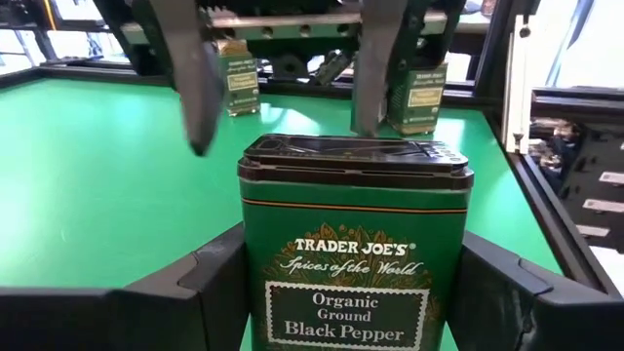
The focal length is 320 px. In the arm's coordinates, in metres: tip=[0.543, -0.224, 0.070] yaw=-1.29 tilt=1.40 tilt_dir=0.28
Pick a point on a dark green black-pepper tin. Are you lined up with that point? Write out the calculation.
Dark green black-pepper tin: at (355, 254)
Where the gripper would land if it went straight down: (344, 234)
Gap right in the image: about -0.001 m
Gap up in the image: about -0.028 m
Image right, in the arm's axes = (cos(yaw), sin(yaw)) = (cos(-1.29), sin(-1.29)) = (0.277, -0.961)
Image up, in the arm's axes = (-sin(yaw), cos(yaw)) = (0.961, 0.277)
Move = gap right * image right + gap up * image up = -0.001 * (0.277, -0.961) + (-0.028) * (0.961, 0.277) = (-0.027, -0.007) m
Target = tip + move = (0.543, -0.224) + (-0.027, -0.007) = (0.516, -0.231) m
Distance to move = sqrt((-0.027)^2 + (-0.007)^2) = 0.028 m
Lined up (within 0.02 m)? 0.028 >= 0.02, so no
